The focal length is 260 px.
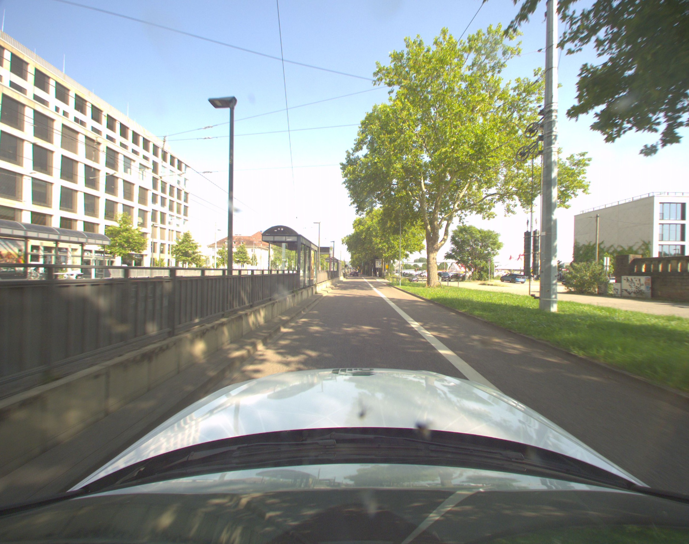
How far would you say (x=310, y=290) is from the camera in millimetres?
14108

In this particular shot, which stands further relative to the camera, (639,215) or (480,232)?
(639,215)

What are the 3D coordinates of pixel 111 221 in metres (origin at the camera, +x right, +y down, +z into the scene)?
(-34.77, -7.11, 37.65)

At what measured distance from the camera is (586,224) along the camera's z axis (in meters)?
52.7

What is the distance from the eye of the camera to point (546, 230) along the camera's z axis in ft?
29.3

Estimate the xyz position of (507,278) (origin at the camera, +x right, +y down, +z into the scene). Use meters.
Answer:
(26.21, 1.36, 42.86)

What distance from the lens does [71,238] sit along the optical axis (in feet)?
46.7

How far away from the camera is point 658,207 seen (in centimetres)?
4072

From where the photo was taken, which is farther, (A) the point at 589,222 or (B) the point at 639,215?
(A) the point at 589,222

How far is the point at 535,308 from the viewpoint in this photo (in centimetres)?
836

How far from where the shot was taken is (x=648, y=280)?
13464 mm

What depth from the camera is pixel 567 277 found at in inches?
681

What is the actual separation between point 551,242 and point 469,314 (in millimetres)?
3946

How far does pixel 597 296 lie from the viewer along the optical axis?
14.4 m

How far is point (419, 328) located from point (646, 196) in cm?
6001

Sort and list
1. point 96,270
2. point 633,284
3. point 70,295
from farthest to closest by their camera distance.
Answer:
point 96,270 → point 633,284 → point 70,295

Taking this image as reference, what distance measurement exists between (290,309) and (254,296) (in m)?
2.76

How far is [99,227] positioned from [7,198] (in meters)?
9.42

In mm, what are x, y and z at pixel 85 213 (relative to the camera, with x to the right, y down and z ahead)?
(-35243, -7460, 34454)

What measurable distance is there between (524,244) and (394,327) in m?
6.58

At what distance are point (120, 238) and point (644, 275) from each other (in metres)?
47.2

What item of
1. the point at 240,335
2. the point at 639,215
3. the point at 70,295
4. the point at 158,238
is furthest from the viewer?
the point at 158,238

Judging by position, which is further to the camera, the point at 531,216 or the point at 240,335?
the point at 531,216
